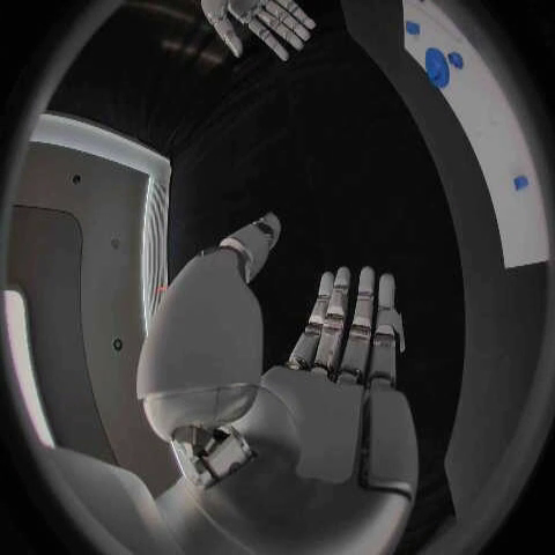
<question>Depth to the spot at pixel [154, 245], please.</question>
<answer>1069 millimetres.</answer>
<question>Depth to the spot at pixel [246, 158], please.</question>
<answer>758 millimetres.</answer>
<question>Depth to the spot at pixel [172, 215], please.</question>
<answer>1154 millimetres.</answer>
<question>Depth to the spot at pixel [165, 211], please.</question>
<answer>1192 millimetres.</answer>
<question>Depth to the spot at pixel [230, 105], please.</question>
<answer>867 millimetres.</answer>
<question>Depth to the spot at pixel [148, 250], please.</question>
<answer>1023 millimetres.</answer>
